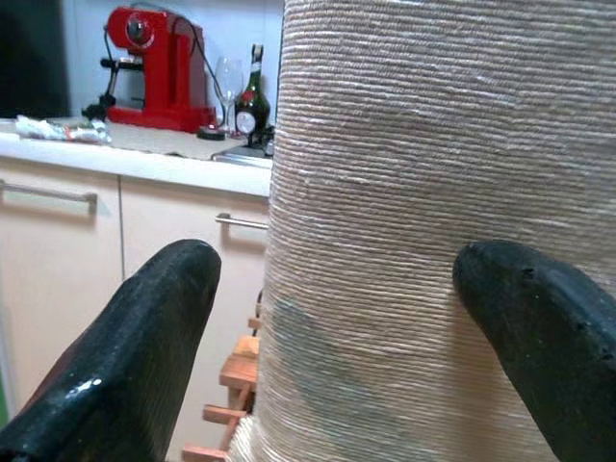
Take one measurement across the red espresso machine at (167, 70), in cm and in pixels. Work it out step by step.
Physical size: about 25.0 cm
Opposite edges: (101, 64), (204, 74)
Size in pixels = sqrt((204 - 101)^2 + (74 - 64)^2) = 103 px
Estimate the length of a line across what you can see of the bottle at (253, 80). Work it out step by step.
Physical size: about 22.0 cm
Opposite edges: (253, 46), (253, 135)
Size in pixels = 135 - 46 = 89 px
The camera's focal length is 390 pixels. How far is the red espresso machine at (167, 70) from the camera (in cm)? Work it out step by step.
Depth = focal length * physical size / size in pixels = 390 * 25.0 / 103 = 94.7 cm
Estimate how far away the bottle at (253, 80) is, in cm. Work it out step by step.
Depth = focal length * physical size / size in pixels = 390 * 22.0 / 89 = 96.4 cm
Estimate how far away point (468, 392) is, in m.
0.114
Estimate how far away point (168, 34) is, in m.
0.885
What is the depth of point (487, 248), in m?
0.086
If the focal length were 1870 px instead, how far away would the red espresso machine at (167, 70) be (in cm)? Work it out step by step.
Depth = focal length * physical size / size in pixels = 1870 * 25.0 / 103 = 453.9 cm
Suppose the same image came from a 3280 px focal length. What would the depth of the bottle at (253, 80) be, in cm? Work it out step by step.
Depth = focal length * physical size / size in pixels = 3280 * 22.0 / 89 = 810.8 cm
